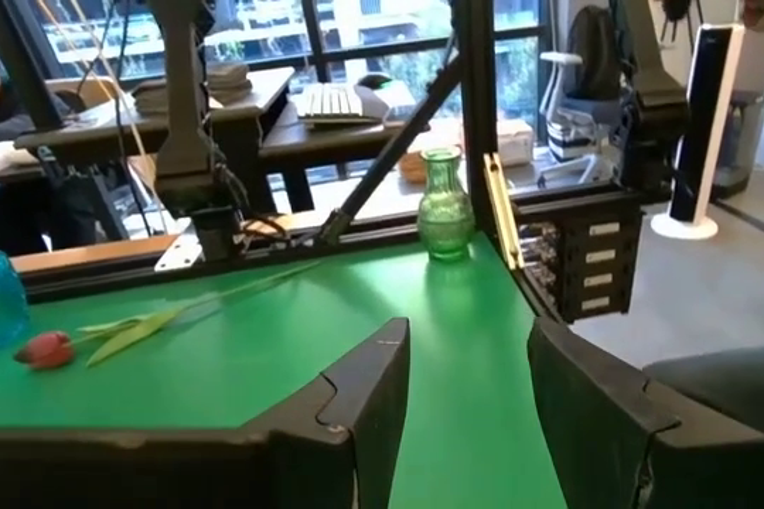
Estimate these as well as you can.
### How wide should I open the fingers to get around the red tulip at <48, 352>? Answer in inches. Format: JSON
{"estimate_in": 1.4}

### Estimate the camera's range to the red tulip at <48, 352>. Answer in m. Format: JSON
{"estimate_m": 0.458}

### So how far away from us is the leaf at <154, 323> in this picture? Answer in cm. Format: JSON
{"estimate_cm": 51.2}

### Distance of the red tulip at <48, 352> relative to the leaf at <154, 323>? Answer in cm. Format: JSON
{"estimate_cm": 9.5}

